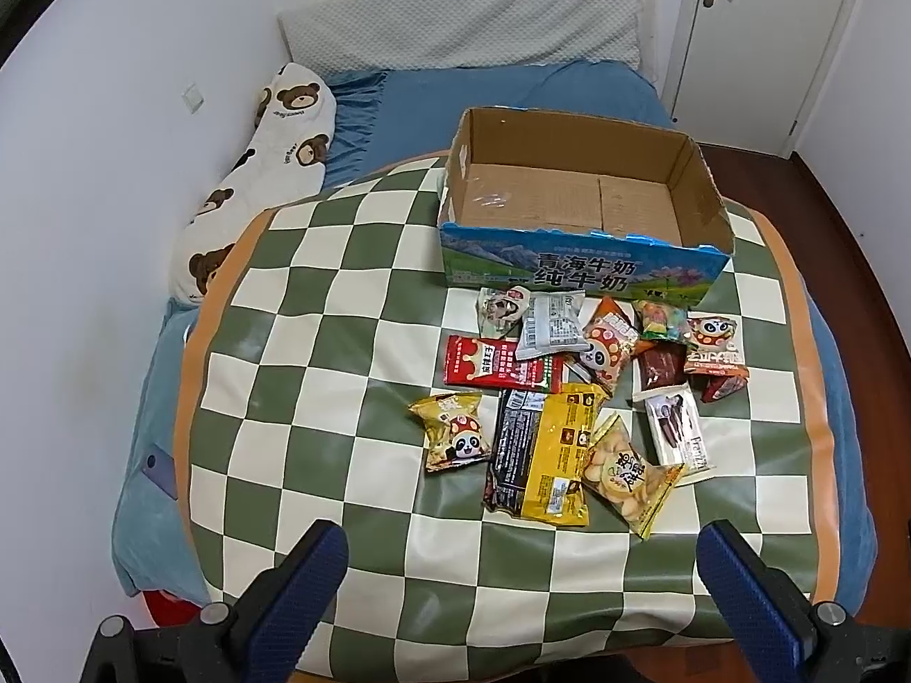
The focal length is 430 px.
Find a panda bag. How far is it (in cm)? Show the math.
Pixel: (452, 439)
Edges: (444, 394), (456, 468)
Size in pixels = √((456 − 444)² + (468 − 394)²) = 75 px
Real size ≈ 8.0 cm
Distance = focal length × real size / size in pixels = 430 × 8.0 / 75 = 45.9 cm
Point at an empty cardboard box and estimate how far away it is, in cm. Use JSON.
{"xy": [580, 271], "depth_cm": 46.3}
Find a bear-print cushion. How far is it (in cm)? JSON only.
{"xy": [268, 171], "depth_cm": 100.9}
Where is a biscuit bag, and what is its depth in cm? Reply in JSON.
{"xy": [625, 474], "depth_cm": 42.7}
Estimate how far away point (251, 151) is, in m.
1.02
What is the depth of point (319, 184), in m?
1.07
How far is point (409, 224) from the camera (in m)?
0.53
